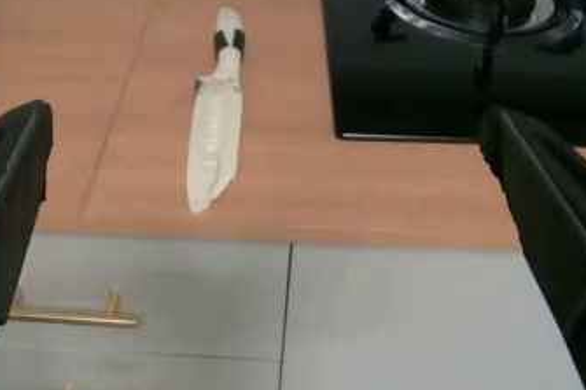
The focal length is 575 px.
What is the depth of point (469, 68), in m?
0.55
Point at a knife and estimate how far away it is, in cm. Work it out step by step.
Location: (215, 134)
Edge pixels: (193, 108), (241, 112)
Size in the image = sqrt((241 - 193)**2 + (112 - 108)**2) = 48 px
Physical size ~ 4.3 cm
Depth = focal length * physical size / size in the image = 575 * 4.3 / 48 = 51.5 cm
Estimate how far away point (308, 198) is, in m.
0.44
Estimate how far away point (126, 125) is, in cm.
50.3
